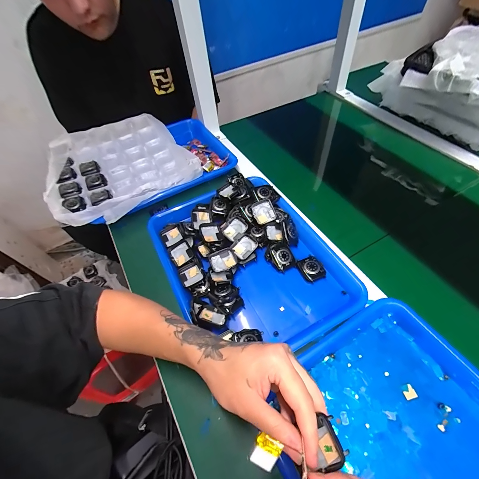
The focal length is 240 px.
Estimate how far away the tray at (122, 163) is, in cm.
53.3
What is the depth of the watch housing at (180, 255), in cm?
41.0
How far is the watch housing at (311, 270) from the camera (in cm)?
38.8
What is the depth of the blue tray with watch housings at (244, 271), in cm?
39.5
